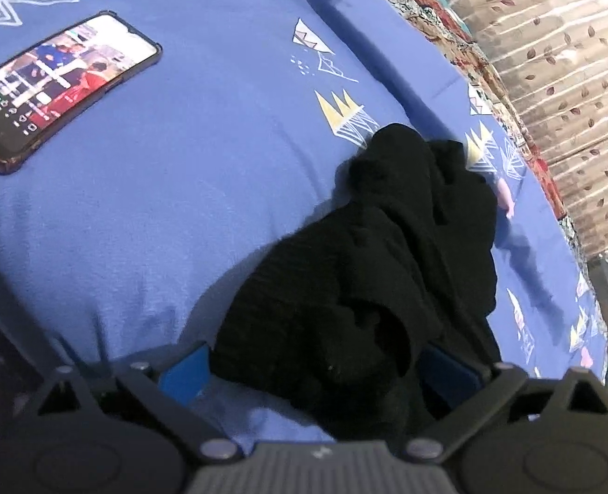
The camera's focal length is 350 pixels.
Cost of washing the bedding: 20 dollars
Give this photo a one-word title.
Laundry

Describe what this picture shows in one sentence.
A gripper is held over a crumpled black garment on a blue patterned sheet, with a lit phone lying nearby and a beige leaf-patterned curtain in the background.

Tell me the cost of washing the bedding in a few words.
20 dollars

Say which is more distant from the camera: the blue sheet at 149,232 or the beige leaf curtain at 592,82. Reply in plain English.
Looking at the blue sheet at 149,232 and the beige leaf curtain at 592,82, the one further back is the beige leaf curtain.

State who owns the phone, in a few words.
Can't tell from the photo.

